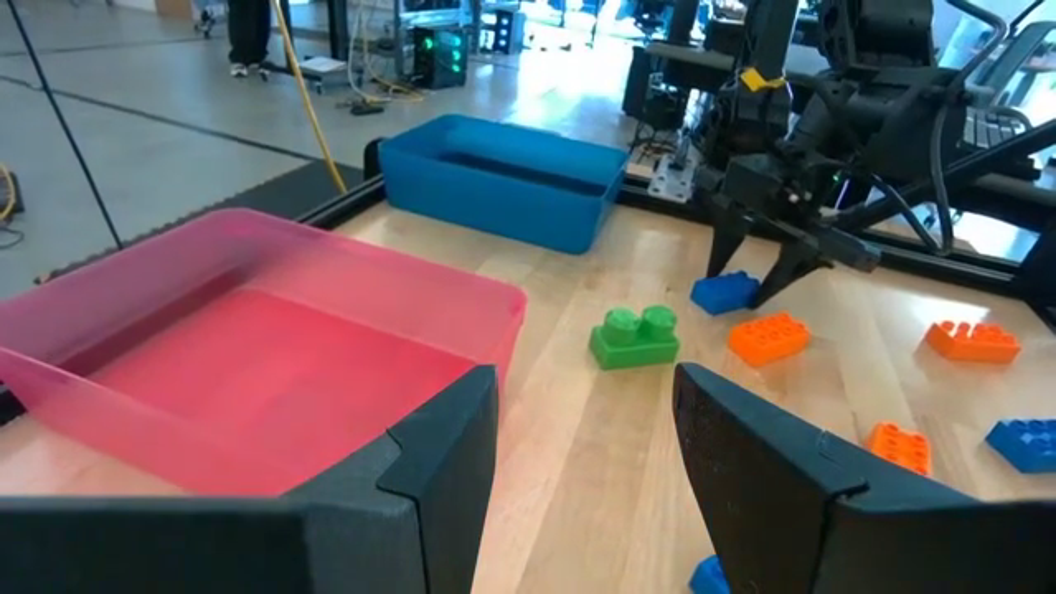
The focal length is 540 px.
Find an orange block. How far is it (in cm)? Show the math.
Position in the image: (771, 337)
Edge pixels: (731, 350), (807, 328)
Size in the image = √((807 - 731)² + (350 - 328)²) = 79 px
Actual size ≈ 6.9 cm
Depth = focal length · actual size / size in the image = 540 · 6.9 / 79 = 47.2 cm
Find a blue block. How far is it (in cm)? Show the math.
Position in the image: (723, 296)
Edge pixels: (690, 299), (761, 286)
Size in the image = √((761 - 690)² + (299 - 286)²) = 72 px
Actual size ≈ 7.1 cm
Depth = focal length · actual size / size in the image = 540 · 7.1 / 72 = 53.2 cm
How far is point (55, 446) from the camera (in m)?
0.297
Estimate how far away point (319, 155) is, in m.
2.983
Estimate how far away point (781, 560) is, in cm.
6.7
